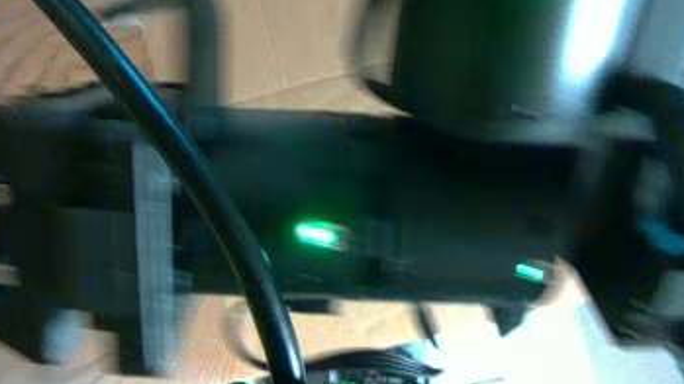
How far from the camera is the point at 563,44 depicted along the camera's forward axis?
0.133 meters

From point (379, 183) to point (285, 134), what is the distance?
29 millimetres

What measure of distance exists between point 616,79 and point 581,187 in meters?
0.031

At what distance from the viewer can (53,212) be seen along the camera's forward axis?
0.140 metres

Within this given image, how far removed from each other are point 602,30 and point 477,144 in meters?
0.043

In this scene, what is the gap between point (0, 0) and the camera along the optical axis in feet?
1.667

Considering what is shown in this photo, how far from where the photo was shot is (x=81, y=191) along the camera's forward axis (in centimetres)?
13.9

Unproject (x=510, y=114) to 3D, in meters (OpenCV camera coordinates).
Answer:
(0.036, -0.017, 0.141)

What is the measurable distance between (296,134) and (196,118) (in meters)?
0.028

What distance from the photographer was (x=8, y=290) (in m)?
0.148

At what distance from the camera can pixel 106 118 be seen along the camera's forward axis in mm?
144

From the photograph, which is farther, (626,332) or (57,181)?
(626,332)

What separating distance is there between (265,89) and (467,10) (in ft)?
2.465

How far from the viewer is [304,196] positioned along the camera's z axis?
0.162m

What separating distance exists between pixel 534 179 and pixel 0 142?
0.128 metres

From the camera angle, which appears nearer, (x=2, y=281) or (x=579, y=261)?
(x=2, y=281)

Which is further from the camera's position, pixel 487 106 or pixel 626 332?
pixel 626 332

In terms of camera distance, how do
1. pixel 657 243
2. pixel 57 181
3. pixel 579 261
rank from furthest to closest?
pixel 579 261 > pixel 657 243 > pixel 57 181

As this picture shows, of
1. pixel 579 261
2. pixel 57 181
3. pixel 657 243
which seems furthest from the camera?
pixel 579 261

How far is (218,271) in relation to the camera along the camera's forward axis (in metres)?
0.160

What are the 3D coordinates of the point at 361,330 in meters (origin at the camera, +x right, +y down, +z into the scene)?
(0.027, 0.203, 0.944)

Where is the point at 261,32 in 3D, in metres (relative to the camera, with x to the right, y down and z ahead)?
(-0.110, -0.215, 0.851)

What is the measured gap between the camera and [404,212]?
16.3 cm
